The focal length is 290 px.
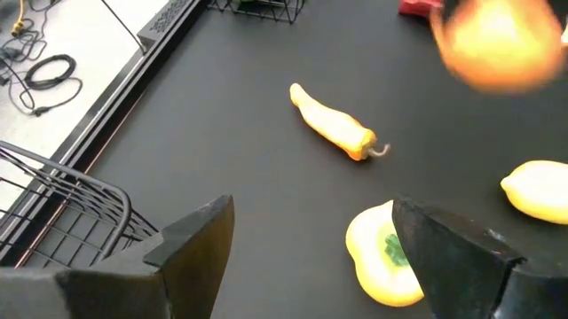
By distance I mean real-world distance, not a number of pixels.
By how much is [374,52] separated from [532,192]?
0.246 metres

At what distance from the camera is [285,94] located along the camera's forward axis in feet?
1.236

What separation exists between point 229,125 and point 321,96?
0.405 feet

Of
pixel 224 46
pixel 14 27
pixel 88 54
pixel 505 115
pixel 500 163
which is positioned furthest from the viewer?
pixel 14 27

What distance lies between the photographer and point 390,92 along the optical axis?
1.171ft

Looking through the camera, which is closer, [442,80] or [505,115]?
[505,115]

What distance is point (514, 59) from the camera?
0.176m

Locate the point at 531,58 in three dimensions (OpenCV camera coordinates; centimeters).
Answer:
(14.9, -6.3, 17.4)

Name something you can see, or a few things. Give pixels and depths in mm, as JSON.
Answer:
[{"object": "long yellow-orange pepper", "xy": [333, 133], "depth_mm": 309}]

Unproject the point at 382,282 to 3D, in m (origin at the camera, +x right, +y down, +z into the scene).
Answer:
(0.068, 0.086, 0.204)

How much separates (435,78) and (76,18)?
255.1 centimetres

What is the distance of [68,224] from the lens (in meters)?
0.329

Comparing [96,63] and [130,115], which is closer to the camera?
[130,115]

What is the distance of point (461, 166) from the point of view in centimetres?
30.2

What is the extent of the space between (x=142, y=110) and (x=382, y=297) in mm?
370

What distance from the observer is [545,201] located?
237mm

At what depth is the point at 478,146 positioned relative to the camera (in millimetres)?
310

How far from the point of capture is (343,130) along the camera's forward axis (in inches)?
12.01
